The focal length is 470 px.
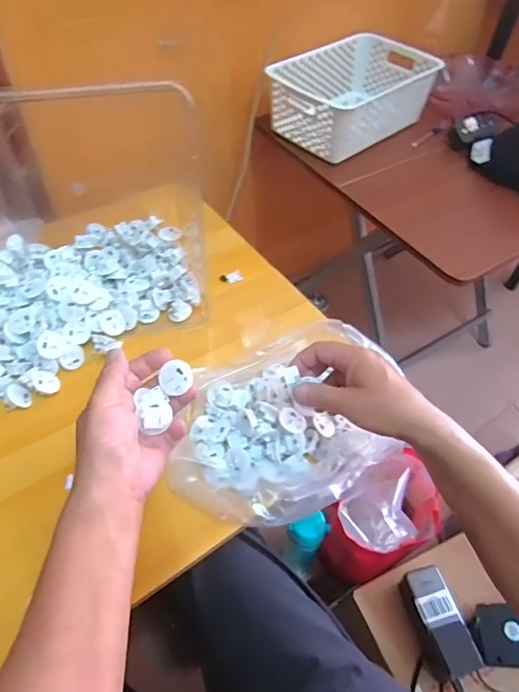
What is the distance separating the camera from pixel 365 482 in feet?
2.923

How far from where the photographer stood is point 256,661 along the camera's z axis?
0.461 meters

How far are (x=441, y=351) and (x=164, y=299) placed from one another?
2.991ft

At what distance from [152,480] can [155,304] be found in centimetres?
31.7

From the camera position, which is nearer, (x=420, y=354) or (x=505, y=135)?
(x=505, y=135)

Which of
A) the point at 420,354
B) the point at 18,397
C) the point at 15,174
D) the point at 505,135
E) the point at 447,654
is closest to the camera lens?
the point at 18,397

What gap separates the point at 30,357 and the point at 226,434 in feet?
0.894

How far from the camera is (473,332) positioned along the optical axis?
1.264m

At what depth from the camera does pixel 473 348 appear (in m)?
1.281

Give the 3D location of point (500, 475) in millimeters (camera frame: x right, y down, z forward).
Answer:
(202, 108, 390)

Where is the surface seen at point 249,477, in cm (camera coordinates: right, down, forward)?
(-1.0, 14.1, 50.2)

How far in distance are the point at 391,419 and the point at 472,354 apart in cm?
99.6

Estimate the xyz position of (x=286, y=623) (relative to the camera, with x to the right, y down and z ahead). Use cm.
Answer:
(2.8, 28.4, 47.9)

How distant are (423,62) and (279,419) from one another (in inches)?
31.17

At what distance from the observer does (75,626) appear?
307 mm

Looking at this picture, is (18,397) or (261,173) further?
(261,173)

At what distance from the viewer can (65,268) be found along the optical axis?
0.633 m

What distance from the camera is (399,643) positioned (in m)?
0.663

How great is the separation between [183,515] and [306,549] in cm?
37.9

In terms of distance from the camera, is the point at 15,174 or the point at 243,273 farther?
the point at 15,174

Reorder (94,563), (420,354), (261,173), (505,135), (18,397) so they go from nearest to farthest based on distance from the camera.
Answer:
(94,563) → (18,397) → (505,135) → (261,173) → (420,354)

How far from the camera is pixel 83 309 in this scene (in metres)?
0.609

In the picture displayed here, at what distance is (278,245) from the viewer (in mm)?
1145
